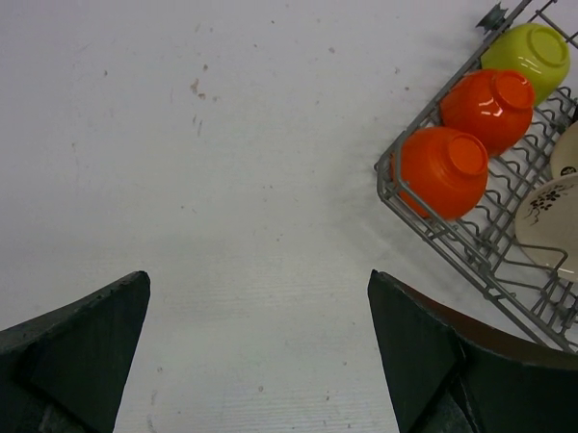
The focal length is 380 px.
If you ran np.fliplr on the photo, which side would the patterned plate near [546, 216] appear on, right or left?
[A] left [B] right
[A] left
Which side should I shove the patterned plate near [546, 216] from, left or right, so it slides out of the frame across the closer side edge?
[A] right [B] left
[B] left
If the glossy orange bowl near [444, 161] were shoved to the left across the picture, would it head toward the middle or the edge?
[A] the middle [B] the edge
[A] the middle
